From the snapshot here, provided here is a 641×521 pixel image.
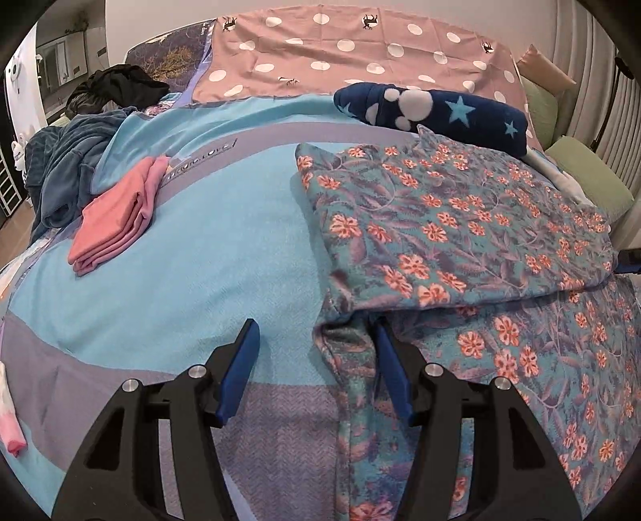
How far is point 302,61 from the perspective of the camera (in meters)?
0.68

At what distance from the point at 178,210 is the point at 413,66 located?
98.3cm

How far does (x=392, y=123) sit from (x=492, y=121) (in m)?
0.18

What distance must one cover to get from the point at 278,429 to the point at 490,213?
227 mm

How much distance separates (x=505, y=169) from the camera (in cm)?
25.6

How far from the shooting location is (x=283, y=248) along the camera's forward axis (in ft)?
0.51

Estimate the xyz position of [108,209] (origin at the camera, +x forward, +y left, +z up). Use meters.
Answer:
(0.318, 0.378, 0.094)

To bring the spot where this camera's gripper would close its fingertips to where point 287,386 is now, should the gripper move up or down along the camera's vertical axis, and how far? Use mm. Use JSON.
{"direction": "down", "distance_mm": 22}

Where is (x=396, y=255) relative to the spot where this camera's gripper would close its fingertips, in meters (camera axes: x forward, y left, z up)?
(0.002, -0.044, 0.038)

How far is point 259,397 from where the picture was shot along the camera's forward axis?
98 mm

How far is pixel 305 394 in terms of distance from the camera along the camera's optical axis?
98 mm

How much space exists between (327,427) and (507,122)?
1.520 feet

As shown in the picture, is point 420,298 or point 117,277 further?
point 117,277

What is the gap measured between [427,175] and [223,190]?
0.20 m

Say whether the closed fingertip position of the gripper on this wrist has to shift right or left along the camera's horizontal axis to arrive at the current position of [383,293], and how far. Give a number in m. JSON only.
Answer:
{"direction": "right", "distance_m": 0.030}

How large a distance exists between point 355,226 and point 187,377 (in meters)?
0.11

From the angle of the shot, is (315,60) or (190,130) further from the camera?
(315,60)

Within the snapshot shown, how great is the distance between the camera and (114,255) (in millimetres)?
278

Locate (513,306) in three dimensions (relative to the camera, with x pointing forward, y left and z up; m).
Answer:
(0.121, -0.127, -0.029)

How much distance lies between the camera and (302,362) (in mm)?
108

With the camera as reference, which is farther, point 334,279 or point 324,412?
point 334,279

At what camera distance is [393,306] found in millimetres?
106

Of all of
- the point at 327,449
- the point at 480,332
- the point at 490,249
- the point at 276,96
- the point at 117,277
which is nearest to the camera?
the point at 327,449

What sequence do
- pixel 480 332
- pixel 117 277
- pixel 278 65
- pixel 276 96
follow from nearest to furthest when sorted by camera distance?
1. pixel 480 332
2. pixel 117 277
3. pixel 276 96
4. pixel 278 65

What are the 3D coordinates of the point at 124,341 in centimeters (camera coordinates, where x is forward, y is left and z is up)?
(14.0, 15.0, -6.2)

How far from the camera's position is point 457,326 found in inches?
4.49

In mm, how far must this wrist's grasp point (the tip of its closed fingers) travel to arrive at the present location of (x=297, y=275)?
31
